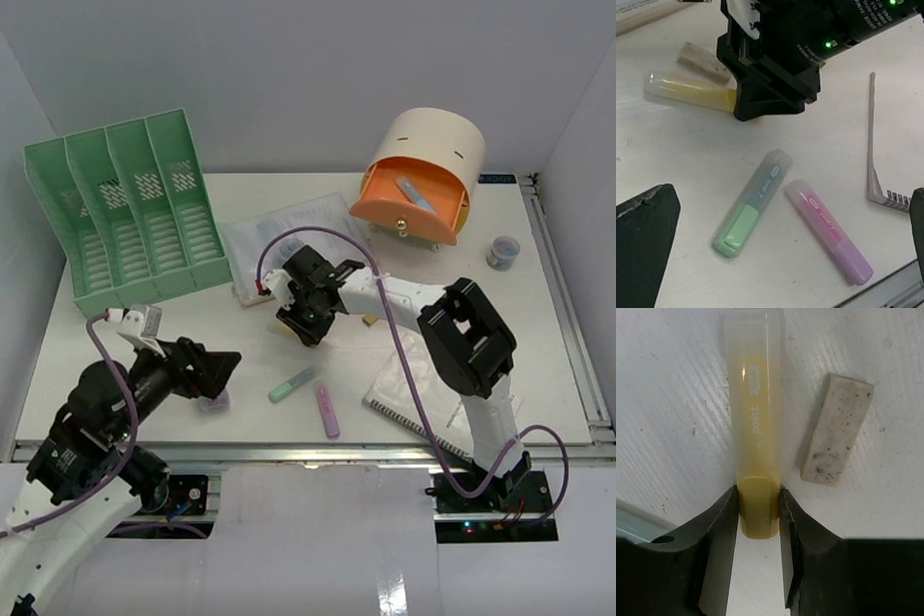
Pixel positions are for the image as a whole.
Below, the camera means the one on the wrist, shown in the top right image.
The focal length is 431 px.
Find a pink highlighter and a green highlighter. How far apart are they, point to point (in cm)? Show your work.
Pink highlighter: pixel (829, 233), depth ≈ 41.4 cm
Green highlighter: pixel (751, 203), depth ≈ 38.7 cm
Difference across the image ≈ 7.8 cm
Depth difference = 41.4 − 38.7 = 2.7 cm
Straight-line distance = √(difference across the image² + depth difference²) = √(7.8² + 2.7²) = 8.3 cm
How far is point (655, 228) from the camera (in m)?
0.132
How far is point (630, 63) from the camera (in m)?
0.398
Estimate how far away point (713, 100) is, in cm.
41.6
